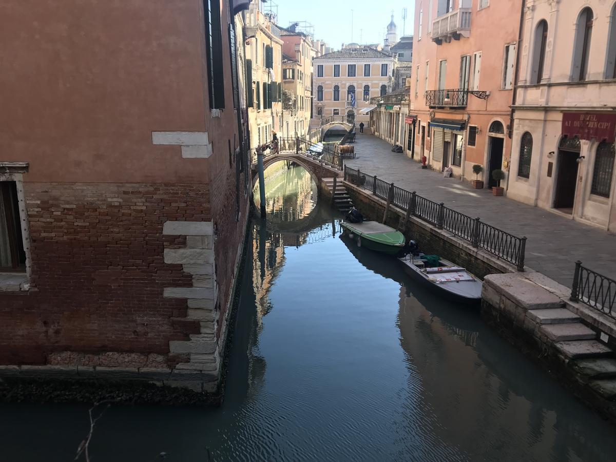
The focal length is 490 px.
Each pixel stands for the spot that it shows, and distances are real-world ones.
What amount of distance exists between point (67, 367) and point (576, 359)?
7569 millimetres

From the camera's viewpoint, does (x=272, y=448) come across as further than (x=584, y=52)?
No

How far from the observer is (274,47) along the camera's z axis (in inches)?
1463

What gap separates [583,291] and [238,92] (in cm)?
967

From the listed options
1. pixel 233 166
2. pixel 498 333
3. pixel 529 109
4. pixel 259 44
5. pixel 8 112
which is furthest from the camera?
pixel 259 44

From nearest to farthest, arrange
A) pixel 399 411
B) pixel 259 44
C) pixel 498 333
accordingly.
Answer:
pixel 399 411 → pixel 498 333 → pixel 259 44

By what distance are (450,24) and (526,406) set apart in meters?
18.3

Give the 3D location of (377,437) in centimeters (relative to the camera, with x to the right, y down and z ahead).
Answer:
(99, 294, 697)

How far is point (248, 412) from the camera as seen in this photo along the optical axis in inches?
294

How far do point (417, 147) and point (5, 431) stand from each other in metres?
25.3

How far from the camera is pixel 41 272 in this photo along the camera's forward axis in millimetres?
6637

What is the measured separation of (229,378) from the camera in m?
8.48

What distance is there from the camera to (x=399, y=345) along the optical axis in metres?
9.89

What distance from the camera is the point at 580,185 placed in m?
13.1

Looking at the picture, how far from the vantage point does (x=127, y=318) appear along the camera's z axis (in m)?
6.79

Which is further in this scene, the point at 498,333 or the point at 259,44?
the point at 259,44

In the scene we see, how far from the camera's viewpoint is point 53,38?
5.93 metres

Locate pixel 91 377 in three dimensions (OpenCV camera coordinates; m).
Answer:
(-3.09, 2.09, 7.00)

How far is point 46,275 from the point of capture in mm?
6648

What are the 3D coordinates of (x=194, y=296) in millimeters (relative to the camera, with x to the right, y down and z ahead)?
(-1545, 897, 6668)

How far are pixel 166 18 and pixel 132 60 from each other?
66 cm

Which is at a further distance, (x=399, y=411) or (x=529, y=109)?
(x=529, y=109)

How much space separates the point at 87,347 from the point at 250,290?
649 cm
